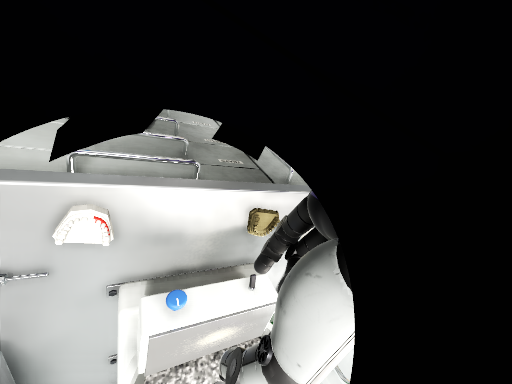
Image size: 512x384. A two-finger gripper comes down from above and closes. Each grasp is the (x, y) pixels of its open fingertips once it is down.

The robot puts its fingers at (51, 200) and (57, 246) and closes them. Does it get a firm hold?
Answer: No

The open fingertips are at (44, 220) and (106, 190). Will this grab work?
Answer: No

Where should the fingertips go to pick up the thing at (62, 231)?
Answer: [[46, 221], [122, 229]]

